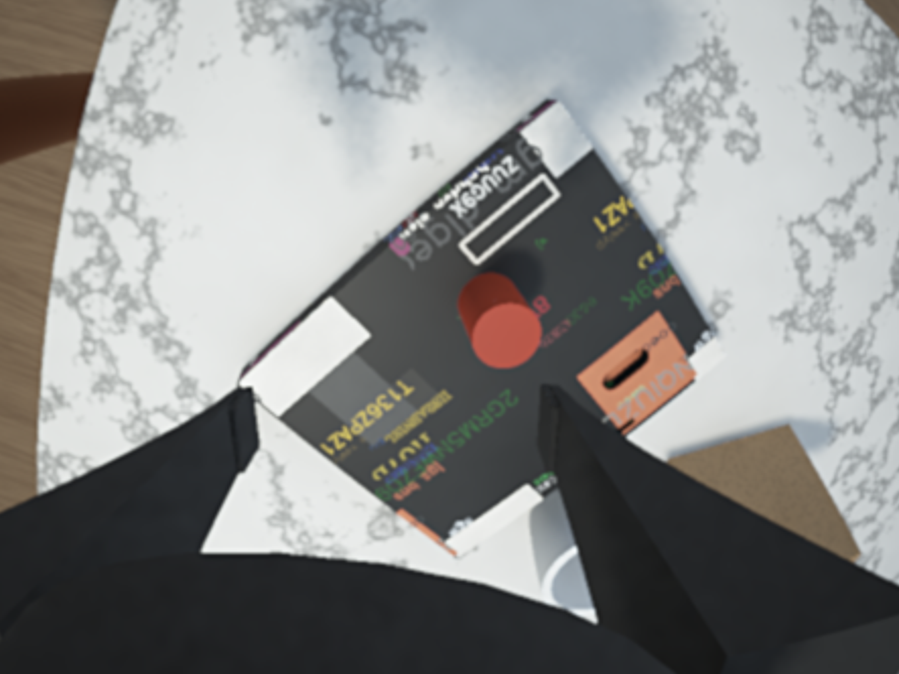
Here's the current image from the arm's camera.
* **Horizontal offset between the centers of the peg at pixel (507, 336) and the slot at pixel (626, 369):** 9 centimetres
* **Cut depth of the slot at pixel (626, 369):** 1 centimetre
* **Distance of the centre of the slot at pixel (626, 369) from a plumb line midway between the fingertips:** 14 centimetres
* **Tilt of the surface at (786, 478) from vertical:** 18°
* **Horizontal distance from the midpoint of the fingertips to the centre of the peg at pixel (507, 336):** 5 centimetres
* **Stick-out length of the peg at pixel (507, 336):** 4 centimetres
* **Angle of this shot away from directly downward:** 27°
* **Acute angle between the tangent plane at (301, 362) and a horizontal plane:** 0°
